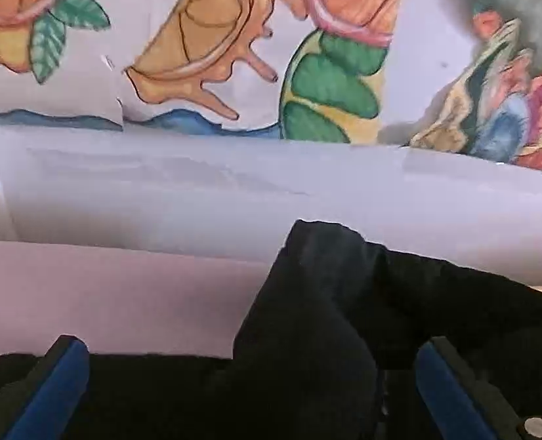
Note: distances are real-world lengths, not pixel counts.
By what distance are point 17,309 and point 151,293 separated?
82 mm

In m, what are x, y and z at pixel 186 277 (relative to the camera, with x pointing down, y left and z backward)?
(0.036, 0.052, -0.247)

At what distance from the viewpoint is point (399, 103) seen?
25.3cm

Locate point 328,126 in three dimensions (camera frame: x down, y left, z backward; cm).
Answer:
(-6.0, -3.7, -25.5)

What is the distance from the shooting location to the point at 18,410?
0.229 ft

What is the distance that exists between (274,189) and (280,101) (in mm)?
73

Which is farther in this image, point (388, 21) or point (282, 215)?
point (282, 215)

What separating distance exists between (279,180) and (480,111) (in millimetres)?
159

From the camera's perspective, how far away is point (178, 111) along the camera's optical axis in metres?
0.234

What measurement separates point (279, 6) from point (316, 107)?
6.9cm

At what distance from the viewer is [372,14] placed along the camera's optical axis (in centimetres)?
21.1

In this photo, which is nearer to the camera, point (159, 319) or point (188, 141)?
point (159, 319)

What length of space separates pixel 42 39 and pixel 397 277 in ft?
0.842

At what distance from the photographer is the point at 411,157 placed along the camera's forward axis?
0.283m

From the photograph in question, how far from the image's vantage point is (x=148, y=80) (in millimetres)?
216

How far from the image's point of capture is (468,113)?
0.262 meters

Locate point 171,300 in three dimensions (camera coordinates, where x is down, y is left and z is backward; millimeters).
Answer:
(48, 58, -231)

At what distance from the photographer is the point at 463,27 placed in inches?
8.59

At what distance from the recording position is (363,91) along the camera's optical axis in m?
0.244

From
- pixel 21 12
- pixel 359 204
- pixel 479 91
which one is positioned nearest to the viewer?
pixel 21 12

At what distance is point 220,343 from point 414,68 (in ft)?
0.678

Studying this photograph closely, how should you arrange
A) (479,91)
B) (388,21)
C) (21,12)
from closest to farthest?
(21,12)
(388,21)
(479,91)

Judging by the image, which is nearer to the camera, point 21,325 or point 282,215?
point 21,325
